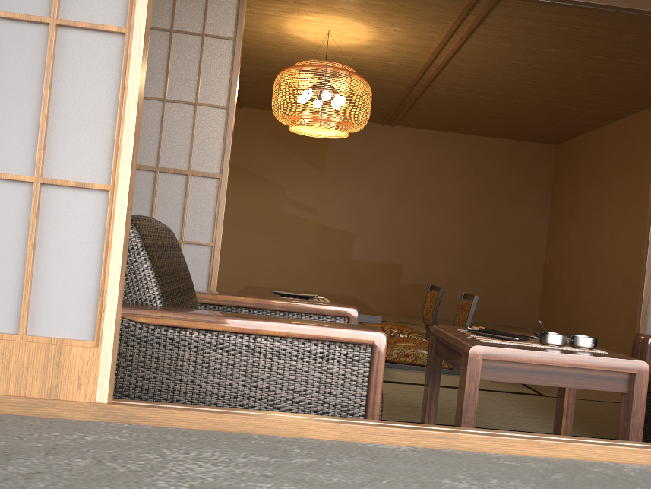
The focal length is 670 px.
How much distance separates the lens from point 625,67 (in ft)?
18.1

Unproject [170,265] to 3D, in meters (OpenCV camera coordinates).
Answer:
(-0.47, 0.06, 2.08)

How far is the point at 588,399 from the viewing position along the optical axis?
4.02 metres

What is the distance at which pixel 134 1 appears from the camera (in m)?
1.24

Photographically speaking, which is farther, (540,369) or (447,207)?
(447,207)

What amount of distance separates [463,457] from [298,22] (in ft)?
15.3

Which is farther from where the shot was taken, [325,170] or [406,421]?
[325,170]

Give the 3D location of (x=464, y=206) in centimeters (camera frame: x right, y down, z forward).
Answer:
(186, -51, 896)

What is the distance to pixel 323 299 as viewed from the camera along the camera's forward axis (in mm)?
5341

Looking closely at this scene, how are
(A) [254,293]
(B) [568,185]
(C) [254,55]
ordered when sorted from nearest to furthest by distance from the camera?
(A) [254,293], (C) [254,55], (B) [568,185]

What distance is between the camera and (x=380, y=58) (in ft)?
19.9

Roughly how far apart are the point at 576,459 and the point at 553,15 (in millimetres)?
4033

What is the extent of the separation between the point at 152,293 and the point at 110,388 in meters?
0.63

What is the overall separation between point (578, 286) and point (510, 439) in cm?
710

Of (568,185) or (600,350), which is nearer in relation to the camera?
(600,350)

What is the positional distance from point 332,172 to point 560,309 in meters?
3.39

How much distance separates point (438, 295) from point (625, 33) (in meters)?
2.41

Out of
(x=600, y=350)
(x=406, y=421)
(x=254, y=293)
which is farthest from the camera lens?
(x=254, y=293)

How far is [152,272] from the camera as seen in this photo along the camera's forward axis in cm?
186

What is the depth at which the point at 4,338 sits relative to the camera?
1227 millimetres

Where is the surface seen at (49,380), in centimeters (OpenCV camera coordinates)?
(-49, 24, 122)

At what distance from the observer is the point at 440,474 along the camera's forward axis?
1.09 m

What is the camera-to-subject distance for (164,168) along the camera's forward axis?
9.48 feet
